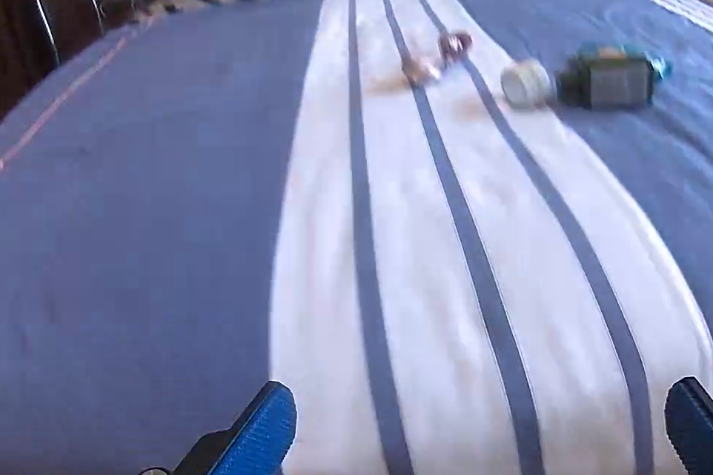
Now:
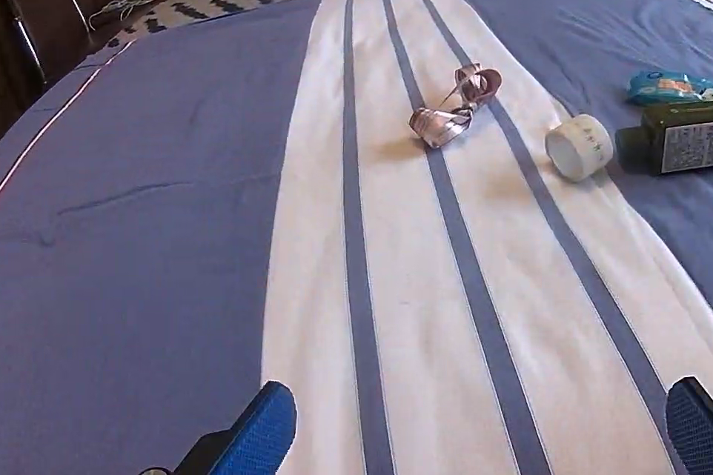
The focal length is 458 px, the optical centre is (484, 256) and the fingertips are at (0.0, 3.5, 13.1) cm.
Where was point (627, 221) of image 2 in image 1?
[573, 148]
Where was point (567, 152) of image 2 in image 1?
[517, 88]
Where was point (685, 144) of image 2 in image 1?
[609, 85]
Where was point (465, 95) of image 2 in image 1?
[445, 55]
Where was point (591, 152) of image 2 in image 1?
[534, 87]
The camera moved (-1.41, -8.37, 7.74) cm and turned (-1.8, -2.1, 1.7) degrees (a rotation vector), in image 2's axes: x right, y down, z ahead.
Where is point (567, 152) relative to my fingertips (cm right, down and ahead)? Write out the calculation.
Match in image 1: (517, 88)
Lens distortion: too large to triangulate
Depth by eye ≈ 25.3 cm
Right of the camera ≈ 4.7 cm
Down from the camera ≈ -5.9 cm
Offset = (right, down, depth) - fingertips = (4.7, -5.9, 25.3) - (0.0, 3.5, 13.1) = (4.7, -9.4, 12.2) cm
Between the fingers? no
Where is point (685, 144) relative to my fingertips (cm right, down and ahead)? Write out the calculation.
Match in image 1: (609, 85)
Lens distortion: too large to triangulate
Depth by eye ≈ 25.8 cm
Right of the camera ≈ 12.5 cm
Down from the camera ≈ -7.0 cm
Offset = (right, down, depth) - fingertips = (12.5, -7.0, 25.8) - (0.0, 3.5, 13.1) = (12.5, -10.5, 12.7) cm
Between the fingers? no
